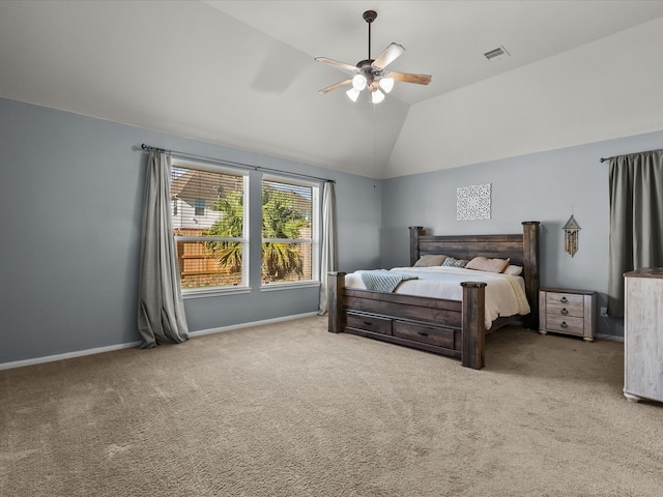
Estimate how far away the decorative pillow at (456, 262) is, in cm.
524.0
